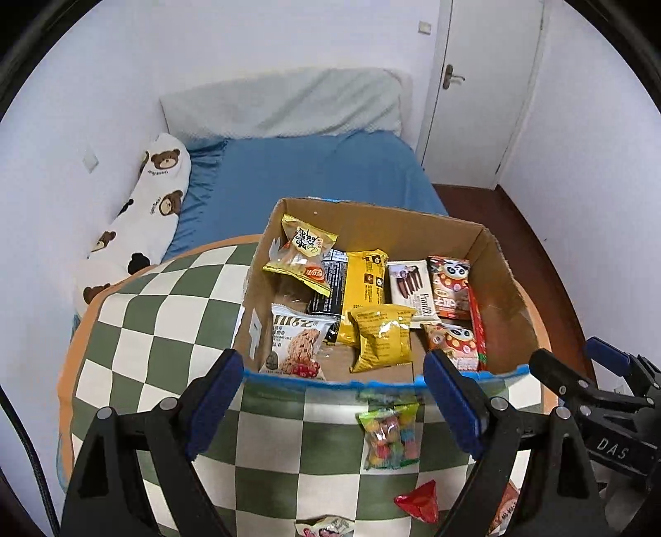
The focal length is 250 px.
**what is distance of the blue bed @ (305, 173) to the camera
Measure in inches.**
43.3

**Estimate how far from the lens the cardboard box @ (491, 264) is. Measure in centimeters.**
33.3

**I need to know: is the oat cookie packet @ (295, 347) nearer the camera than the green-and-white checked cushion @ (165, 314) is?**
Yes.

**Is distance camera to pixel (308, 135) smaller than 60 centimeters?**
No.

